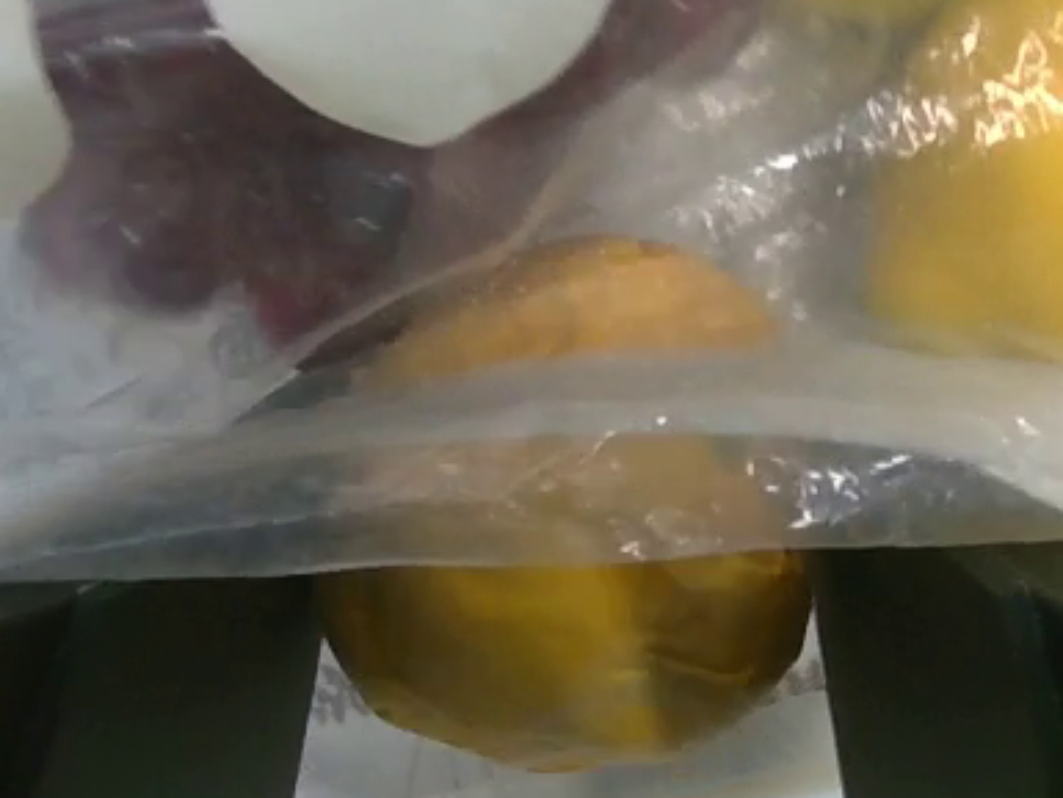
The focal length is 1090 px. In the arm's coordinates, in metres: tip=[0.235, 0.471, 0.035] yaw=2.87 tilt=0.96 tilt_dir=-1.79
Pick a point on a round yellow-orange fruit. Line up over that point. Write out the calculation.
Round yellow-orange fruit: pixel (556, 669)
Going straight down, the gripper lands at: (582, 390)
Offset right in the image ≈ 0.002 m
Offset up in the image ≈ -0.024 m
Image right, in the arm's axes = (cos(yaw), sin(yaw)) = (cos(2.87), sin(2.87)) = (-0.963, 0.268)
Image up, in the arm's axes = (-sin(yaw), cos(yaw)) = (-0.268, -0.963)
Move = offset right × image right + offset up × image up = 0.002 × (-0.963, 0.268) + (-0.024) × (-0.268, -0.963) = (0.005, 0.024) m
Target = tip + move = (0.235, 0.471) + (0.005, 0.024) = (0.240, 0.495) m
Distance to move = √(0.005² + 0.024²) = 0.025 m
Already lined up (within 0.02 m)? 0.025 ≥ 0.02, so no
